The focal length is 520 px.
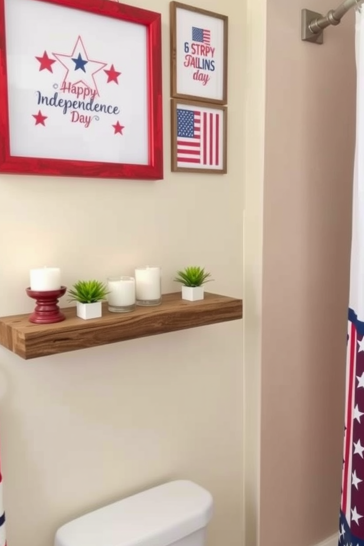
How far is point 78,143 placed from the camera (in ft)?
3.86

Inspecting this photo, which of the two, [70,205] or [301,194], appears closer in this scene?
[70,205]

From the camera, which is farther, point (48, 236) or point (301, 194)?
point (301, 194)

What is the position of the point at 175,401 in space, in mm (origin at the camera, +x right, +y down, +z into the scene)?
(-18, 343, 1398)

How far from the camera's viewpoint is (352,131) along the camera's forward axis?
1601 mm

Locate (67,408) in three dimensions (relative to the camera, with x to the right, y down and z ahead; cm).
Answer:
(-27, 31, 122)

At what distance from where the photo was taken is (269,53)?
139 cm

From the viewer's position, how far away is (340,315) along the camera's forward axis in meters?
1.64

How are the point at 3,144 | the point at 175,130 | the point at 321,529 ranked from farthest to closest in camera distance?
the point at 321,529 → the point at 175,130 → the point at 3,144

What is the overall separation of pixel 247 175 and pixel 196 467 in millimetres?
828

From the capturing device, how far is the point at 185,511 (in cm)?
123

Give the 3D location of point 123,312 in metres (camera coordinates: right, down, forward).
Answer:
(-0.13, 0.09, 1.16)

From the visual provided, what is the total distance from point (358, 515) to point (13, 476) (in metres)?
0.86

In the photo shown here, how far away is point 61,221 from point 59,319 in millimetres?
235

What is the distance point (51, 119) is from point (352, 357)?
3.06 feet

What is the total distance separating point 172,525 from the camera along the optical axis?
1.19 meters

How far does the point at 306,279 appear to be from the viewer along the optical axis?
60.6 inches

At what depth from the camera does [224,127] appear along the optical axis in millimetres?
1406

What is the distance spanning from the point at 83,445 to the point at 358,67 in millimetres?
1142

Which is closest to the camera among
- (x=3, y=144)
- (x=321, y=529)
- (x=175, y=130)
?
(x=3, y=144)

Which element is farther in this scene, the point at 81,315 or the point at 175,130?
the point at 175,130

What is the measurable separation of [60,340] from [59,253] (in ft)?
0.79

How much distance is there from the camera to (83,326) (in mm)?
1060
